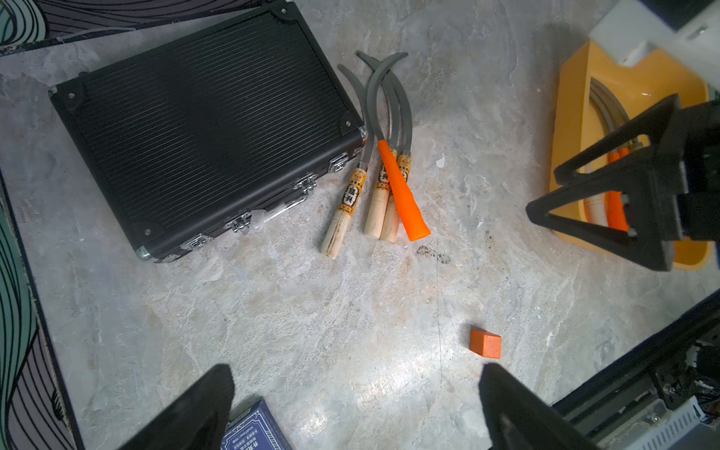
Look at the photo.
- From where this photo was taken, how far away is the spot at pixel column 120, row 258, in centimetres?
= 31.5
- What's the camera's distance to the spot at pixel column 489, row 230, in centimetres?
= 41.2
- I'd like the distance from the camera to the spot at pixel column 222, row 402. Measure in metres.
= 0.087
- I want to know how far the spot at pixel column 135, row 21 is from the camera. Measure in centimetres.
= 35.6
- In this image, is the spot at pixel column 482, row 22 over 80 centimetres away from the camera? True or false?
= false
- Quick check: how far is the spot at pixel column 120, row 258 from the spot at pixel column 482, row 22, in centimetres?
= 67.0
